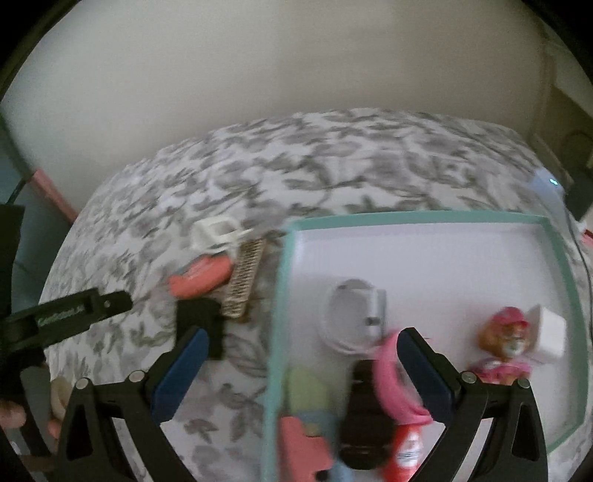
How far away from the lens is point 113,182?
1.685 feet

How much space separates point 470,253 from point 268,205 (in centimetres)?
22.1

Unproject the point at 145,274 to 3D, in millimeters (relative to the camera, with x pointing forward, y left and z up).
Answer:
(252, 206, -17)

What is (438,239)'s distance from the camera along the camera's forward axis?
0.18 meters

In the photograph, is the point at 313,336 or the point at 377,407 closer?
the point at 377,407

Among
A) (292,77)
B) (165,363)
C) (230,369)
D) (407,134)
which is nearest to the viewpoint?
(165,363)

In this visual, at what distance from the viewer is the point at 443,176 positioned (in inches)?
8.81

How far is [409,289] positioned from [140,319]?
0.29m

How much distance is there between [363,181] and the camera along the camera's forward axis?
0.24 meters

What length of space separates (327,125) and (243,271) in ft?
0.95

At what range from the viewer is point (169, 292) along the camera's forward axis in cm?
22.7

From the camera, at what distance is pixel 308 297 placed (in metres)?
0.19

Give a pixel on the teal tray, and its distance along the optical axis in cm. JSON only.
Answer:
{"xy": [418, 218], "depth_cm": 17.8}

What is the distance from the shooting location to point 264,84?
1.217ft

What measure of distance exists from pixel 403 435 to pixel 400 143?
1.105 feet

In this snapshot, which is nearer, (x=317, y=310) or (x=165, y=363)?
(x=165, y=363)

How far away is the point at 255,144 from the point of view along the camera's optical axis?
0.35 meters

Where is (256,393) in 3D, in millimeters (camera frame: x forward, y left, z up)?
(158, 35, -105)
